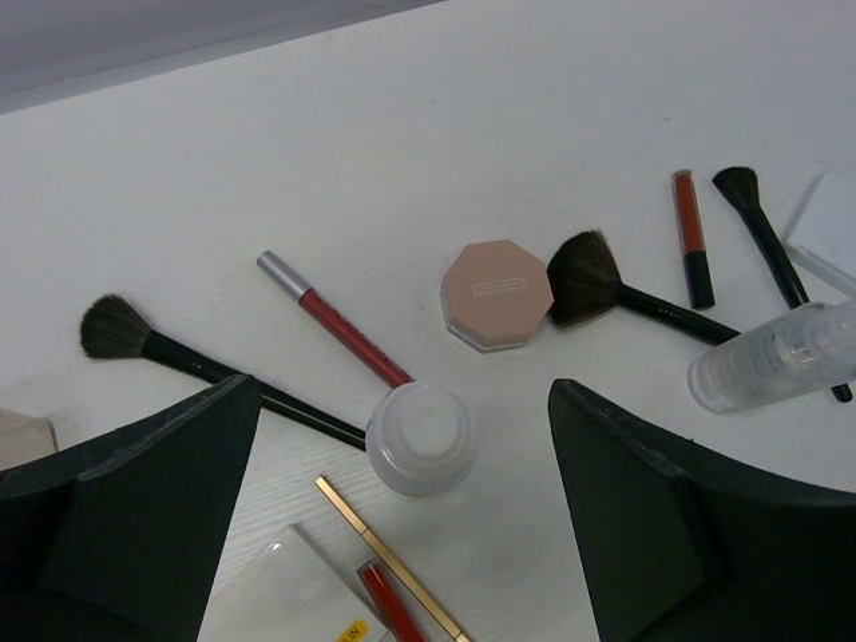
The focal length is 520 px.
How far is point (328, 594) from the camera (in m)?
0.27
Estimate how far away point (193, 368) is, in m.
0.30
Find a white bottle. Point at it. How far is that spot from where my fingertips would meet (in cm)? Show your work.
Where the fingertips would meet: at (403, 388), depth ≈ 14.9 cm
White bottle: at (800, 353), depth ≈ 24.2 cm
Forward = object depth - fingertip depth = 24.2 - 14.9 = 9.3 cm
Right of the fingertips ≈ 18.2 cm
Down from the fingertips ≈ -0.5 cm
Distance = sqrt(forward^2 + right^2 + down^2) = sqrt(9.3^2 + 18.2^2 + (-0.5)^2) = 20.4 cm
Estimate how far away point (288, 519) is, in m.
0.29
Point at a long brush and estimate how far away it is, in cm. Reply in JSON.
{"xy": [114, 331], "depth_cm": 30.6}
